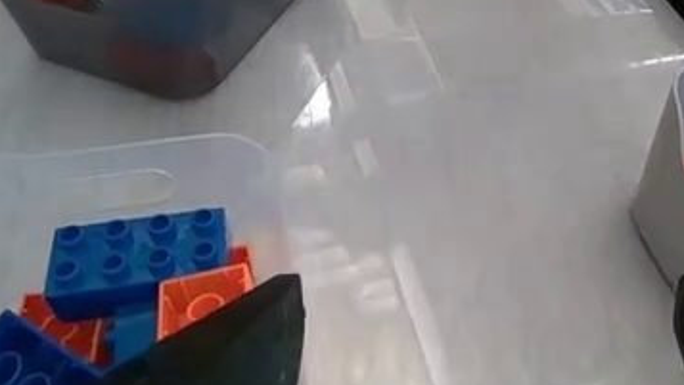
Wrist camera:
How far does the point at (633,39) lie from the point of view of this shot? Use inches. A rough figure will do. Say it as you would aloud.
sixteen inches
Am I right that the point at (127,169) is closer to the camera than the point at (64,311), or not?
no
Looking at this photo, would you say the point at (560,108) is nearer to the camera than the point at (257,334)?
no
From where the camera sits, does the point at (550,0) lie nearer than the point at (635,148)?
no
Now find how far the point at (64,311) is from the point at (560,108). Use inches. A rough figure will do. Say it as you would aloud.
eleven inches
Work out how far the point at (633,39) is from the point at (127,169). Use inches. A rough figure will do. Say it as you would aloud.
thirteen inches
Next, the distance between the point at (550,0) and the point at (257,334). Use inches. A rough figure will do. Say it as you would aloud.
seventeen inches
